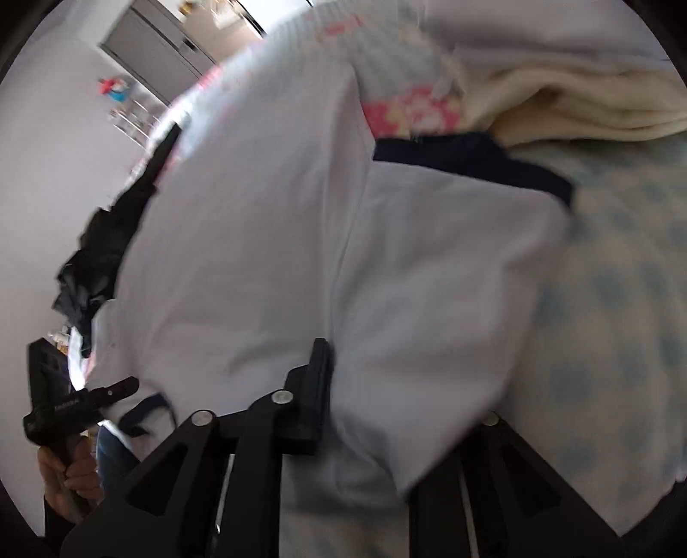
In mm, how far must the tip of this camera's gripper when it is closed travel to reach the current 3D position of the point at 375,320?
45

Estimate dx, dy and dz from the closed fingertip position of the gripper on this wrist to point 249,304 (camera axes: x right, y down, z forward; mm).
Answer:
(-52, -22, 11)

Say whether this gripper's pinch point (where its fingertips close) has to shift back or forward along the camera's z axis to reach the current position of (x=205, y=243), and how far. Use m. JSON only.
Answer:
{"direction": "forward", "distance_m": 0.061}

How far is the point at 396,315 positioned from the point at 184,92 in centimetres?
313.5

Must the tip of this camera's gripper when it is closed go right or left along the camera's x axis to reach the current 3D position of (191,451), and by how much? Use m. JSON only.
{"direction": "left", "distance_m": 0.043}

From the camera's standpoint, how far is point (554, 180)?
7.6 centimetres

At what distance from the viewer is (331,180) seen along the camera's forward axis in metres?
0.14

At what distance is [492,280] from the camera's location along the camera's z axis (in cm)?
7.3

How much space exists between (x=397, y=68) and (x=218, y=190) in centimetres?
20.3

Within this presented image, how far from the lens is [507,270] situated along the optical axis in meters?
0.07

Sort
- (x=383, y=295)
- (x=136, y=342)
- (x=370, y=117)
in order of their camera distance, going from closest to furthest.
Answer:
(x=383, y=295), (x=370, y=117), (x=136, y=342)

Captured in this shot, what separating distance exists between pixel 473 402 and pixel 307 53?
0.52m

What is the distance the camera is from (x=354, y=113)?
16.7 centimetres

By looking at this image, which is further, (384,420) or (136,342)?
(136,342)

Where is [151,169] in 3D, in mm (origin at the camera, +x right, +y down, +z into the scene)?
(-548, -317, 566)

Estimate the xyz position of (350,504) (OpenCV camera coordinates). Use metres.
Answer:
(0.003, 0.078, 0.067)

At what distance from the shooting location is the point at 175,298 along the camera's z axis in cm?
18.2

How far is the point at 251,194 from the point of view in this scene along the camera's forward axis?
7.18 inches

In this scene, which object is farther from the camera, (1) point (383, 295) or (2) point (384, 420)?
(1) point (383, 295)

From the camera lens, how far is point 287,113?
8.83 inches

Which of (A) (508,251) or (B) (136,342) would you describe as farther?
(B) (136,342)

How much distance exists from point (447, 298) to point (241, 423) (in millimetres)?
79

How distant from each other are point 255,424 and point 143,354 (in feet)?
0.65

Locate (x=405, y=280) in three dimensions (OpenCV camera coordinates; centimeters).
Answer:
(2.2, 0.0, 9.0)

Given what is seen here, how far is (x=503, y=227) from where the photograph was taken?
0.254ft

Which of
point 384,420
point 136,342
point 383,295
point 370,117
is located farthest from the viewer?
point 136,342

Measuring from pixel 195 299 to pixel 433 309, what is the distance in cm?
16.0
